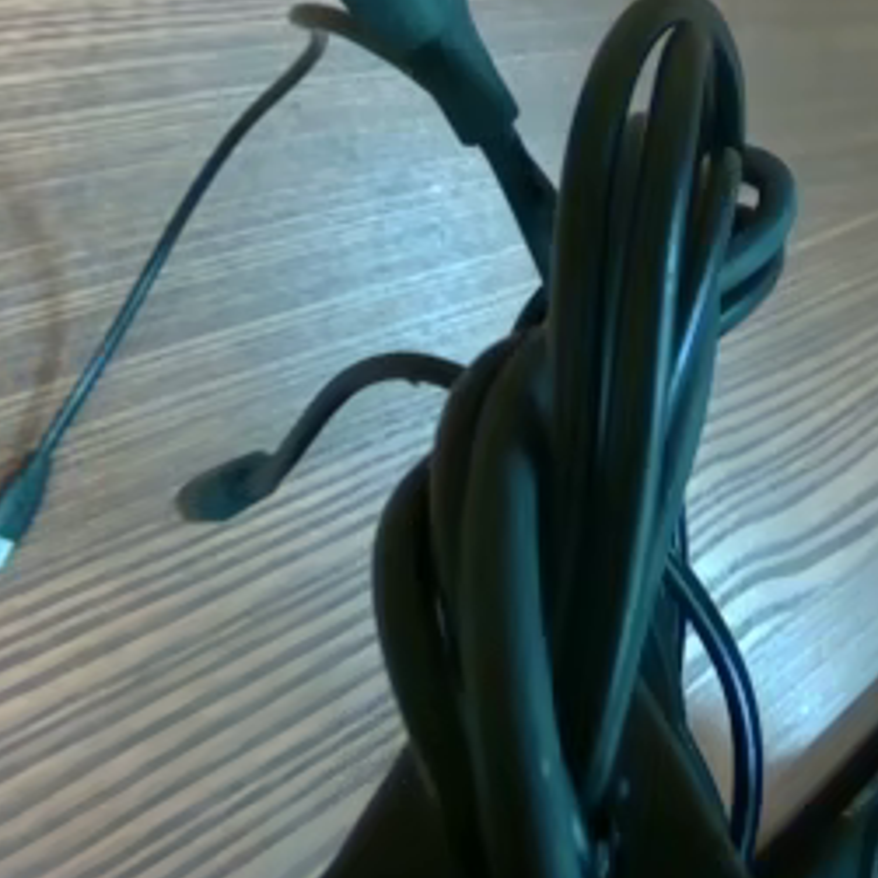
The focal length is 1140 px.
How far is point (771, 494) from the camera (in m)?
0.475
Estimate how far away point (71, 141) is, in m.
0.287
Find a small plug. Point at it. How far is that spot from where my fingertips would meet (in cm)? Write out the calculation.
Where the fingertips would meet: pixel (543, 719), depth ≈ 9.5 cm
Small plug: pixel (229, 487), depth ≈ 31.1 cm
Forward = object depth - fingertip depth = 31.1 - 9.5 = 21.6 cm
Right of the fingertips ≈ -8.8 cm
Down from the fingertips ≈ 1.3 cm
Straight-line distance = √(forward² + right² + down²) = √(21.6² + (-8.8)² + 1.3²) = 23.4 cm
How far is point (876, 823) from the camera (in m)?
0.462
